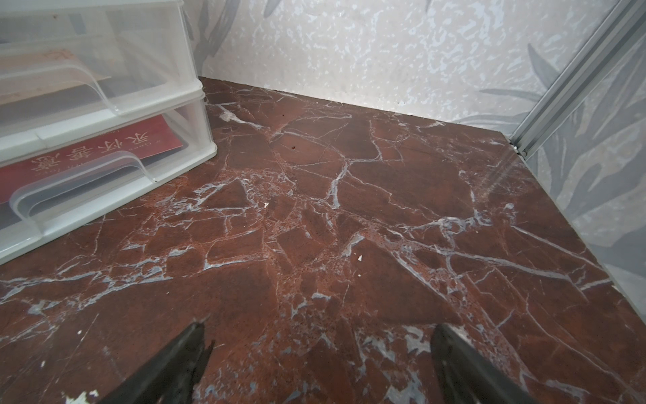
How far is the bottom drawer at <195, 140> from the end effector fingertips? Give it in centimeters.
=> 23.1 centimeters.
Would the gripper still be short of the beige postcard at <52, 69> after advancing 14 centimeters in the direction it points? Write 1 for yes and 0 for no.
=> 0
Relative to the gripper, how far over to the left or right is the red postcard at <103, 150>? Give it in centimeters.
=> Left 17.7 centimeters.
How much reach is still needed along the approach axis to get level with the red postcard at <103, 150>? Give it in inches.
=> 4.8 inches.
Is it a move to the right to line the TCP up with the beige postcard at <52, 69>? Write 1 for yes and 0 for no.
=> 0
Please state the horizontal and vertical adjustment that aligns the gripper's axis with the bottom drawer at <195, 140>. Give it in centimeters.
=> Left 13.3 centimeters, up 3.4 centimeters.
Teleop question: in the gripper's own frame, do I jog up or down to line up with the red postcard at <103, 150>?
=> Up.
